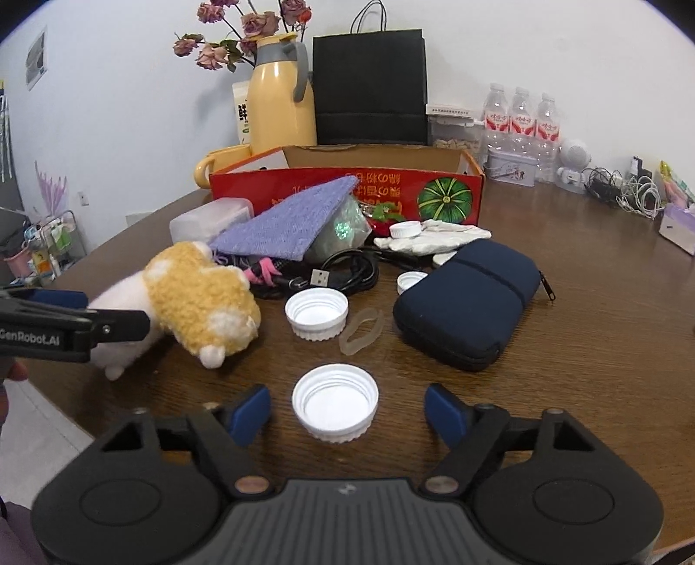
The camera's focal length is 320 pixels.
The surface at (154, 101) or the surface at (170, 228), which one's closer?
surface at (170, 228)
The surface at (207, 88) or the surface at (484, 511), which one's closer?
surface at (484, 511)
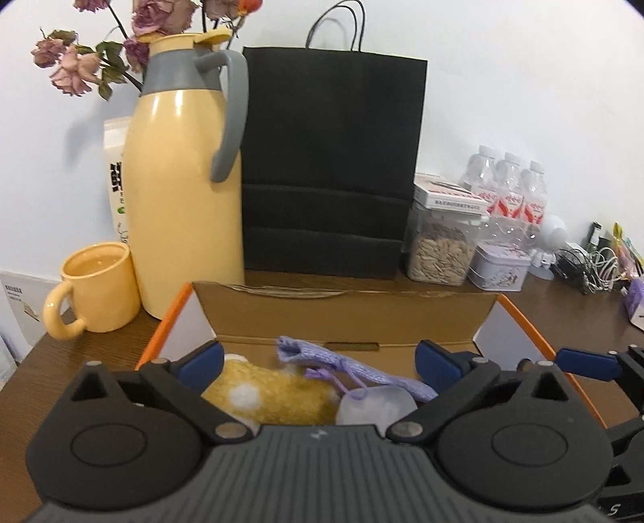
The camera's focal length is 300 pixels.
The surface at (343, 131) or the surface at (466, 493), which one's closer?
surface at (466, 493)
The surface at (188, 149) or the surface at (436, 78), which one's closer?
surface at (188, 149)
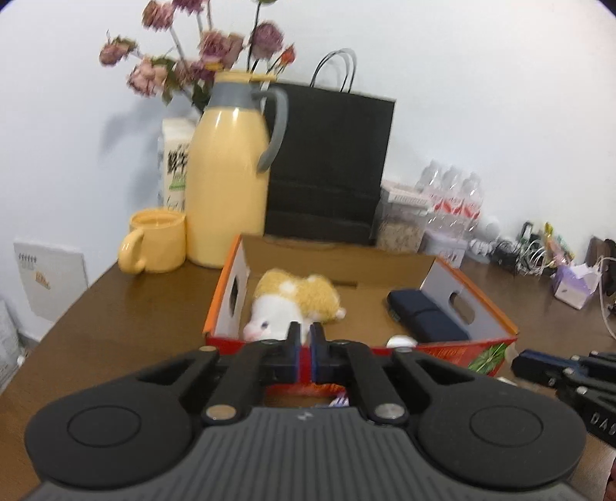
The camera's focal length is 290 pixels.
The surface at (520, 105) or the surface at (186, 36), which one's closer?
surface at (186, 36)
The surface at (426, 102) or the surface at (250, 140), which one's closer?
surface at (250, 140)
